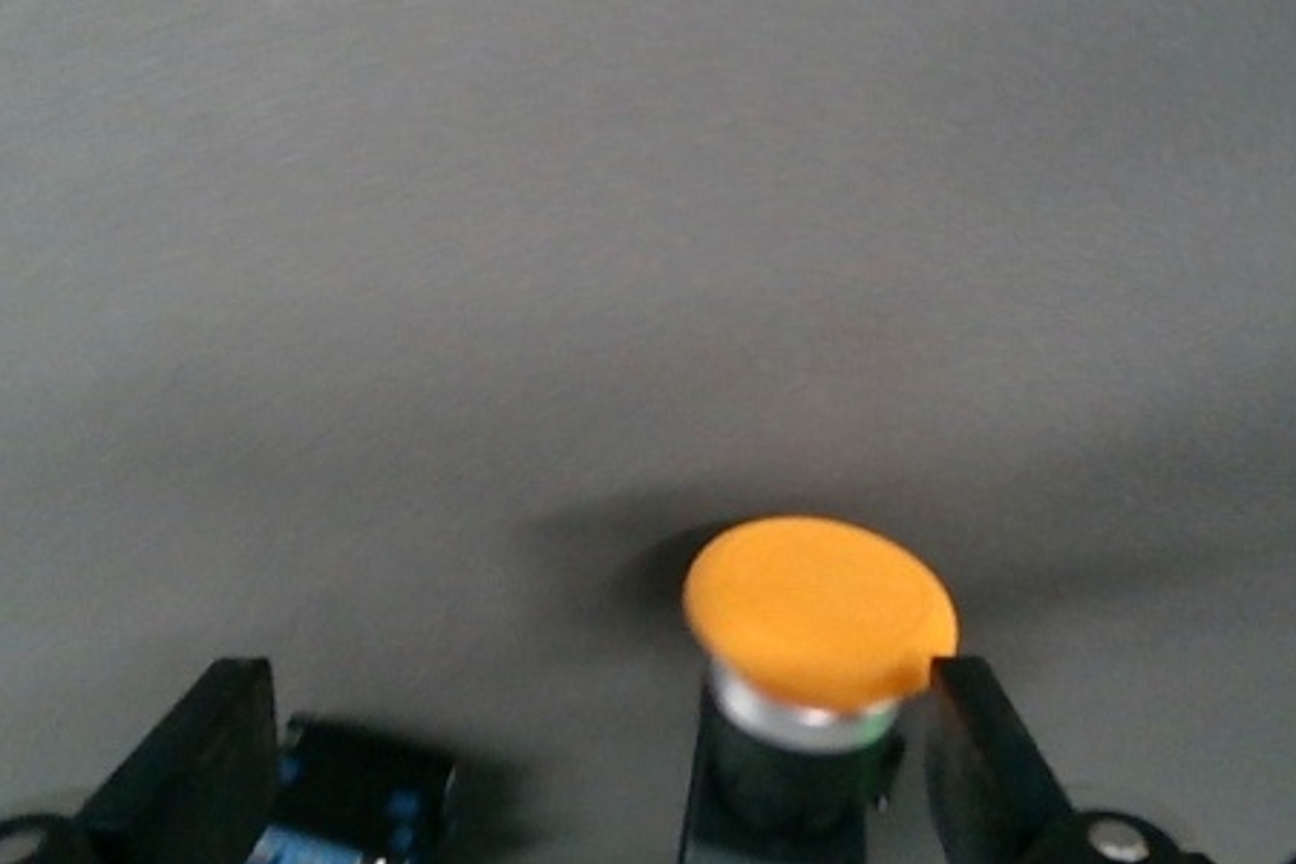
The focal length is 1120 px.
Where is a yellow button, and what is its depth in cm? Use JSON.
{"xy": [813, 609], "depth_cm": 16.3}
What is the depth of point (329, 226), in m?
0.19
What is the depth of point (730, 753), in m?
0.17
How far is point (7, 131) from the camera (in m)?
0.19
